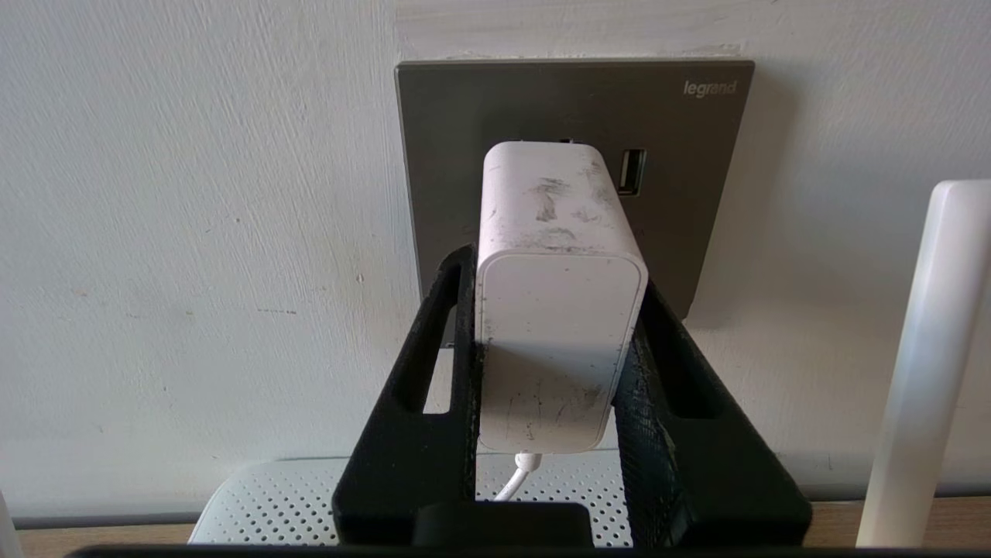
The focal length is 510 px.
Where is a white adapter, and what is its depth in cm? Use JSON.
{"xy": [562, 268], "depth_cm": 8.9}
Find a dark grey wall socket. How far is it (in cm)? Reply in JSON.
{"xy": [652, 109], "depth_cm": 13.5}
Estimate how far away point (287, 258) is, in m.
0.168
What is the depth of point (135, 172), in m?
0.151
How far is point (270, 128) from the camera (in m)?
0.146
